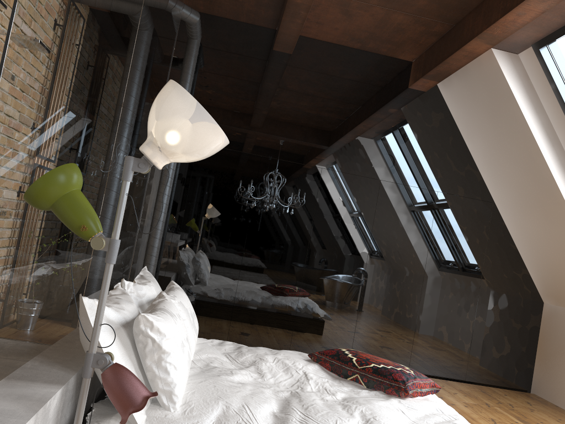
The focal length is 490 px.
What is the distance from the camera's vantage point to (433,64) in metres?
4.79

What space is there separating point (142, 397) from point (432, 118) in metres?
4.77

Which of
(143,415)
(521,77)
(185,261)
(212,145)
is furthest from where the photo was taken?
(185,261)

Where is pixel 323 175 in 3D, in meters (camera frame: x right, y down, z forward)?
(0.44, -0.39, 5.24)

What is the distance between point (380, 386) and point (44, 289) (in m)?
1.91

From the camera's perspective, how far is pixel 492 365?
541 centimetres

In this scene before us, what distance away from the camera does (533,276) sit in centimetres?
545

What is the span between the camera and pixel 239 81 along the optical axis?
16.9 feet

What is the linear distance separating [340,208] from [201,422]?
3.54m

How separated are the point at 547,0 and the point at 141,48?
2.69 meters

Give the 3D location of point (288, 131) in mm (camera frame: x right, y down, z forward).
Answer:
(68, -854, 5207)

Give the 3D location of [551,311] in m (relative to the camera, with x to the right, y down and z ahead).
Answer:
(2.95, 1.09, 5.37)

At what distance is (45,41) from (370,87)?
422 cm

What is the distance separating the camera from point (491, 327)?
17.8 ft

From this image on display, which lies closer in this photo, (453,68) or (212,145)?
(212,145)

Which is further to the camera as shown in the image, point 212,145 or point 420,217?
point 420,217

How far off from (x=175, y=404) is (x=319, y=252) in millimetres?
3349

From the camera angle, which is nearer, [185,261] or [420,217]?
[185,261]

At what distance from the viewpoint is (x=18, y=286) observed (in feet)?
5.69

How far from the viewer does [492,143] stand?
5.01m

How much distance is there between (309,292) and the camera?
5.17m

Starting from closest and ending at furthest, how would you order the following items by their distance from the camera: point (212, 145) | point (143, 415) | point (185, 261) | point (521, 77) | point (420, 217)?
point (212, 145) → point (143, 415) → point (521, 77) → point (185, 261) → point (420, 217)

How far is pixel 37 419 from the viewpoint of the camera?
5.08ft
